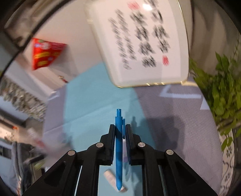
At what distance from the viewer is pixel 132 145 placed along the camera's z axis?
77 mm

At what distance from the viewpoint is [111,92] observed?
24.7cm

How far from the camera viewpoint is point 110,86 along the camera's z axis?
0.844ft

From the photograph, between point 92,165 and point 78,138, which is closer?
point 92,165

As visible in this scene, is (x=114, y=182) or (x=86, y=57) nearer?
(x=114, y=182)

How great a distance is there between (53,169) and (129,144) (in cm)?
7.0

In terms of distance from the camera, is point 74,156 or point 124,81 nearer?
point 74,156

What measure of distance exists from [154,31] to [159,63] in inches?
2.74

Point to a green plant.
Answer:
(223, 102)

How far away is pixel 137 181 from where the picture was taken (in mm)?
136

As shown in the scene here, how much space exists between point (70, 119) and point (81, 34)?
407 mm

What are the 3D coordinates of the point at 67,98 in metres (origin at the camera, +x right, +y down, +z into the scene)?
(-0.202, -0.018, 0.318)

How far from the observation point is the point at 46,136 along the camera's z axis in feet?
0.933

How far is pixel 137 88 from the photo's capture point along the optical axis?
0.732 ft

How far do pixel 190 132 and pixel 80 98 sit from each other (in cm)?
31.6

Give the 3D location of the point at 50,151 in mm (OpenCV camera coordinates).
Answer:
(-267, 186, 246)

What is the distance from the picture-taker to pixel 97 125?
22.2 cm

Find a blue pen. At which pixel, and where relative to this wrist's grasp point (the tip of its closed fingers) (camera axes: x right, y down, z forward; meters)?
[119,144], offset (-0.002, 0.018, -0.018)

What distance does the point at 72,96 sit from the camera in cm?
30.9
